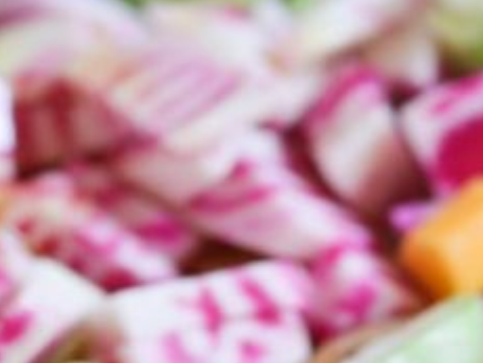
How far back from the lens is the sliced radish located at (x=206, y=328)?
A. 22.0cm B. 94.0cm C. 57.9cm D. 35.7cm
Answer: C.
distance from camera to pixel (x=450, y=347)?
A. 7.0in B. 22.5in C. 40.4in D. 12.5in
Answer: B.
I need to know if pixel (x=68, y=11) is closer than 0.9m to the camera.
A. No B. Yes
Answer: B.
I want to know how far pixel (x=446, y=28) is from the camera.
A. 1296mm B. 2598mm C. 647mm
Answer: C.
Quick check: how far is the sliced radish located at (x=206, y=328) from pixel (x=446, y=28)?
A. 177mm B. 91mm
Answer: B.
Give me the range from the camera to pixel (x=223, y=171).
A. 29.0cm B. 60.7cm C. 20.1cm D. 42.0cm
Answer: B.
